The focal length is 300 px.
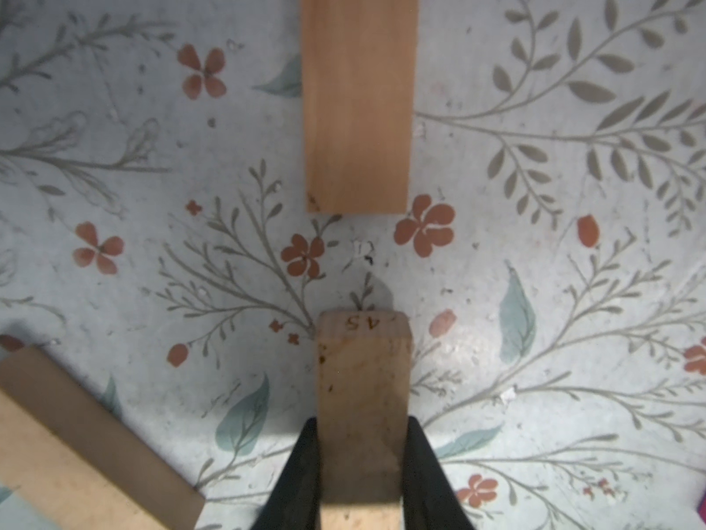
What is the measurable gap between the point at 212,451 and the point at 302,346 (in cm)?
4.9

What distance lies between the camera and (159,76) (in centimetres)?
7.3

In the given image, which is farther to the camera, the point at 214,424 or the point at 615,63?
the point at 214,424

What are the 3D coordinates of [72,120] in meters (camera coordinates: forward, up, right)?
(0.076, 0.034, -0.070)

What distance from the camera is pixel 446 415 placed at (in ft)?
0.326

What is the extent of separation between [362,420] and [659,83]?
113mm

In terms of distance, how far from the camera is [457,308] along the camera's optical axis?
9.0 centimetres

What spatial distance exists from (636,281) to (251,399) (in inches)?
4.90

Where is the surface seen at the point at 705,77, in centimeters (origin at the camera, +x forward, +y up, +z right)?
(7.4, 4.5, 9.1)

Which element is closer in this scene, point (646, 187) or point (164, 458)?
point (646, 187)

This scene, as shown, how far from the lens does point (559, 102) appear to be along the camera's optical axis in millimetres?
75

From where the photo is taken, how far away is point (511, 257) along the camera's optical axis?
0.086m

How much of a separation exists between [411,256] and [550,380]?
0.204 feet

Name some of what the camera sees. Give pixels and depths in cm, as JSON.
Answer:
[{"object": "plain tan block", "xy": [364, 368], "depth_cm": 7.7}]

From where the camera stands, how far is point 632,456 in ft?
0.345

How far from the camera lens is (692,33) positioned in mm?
71

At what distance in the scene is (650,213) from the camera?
0.083 meters
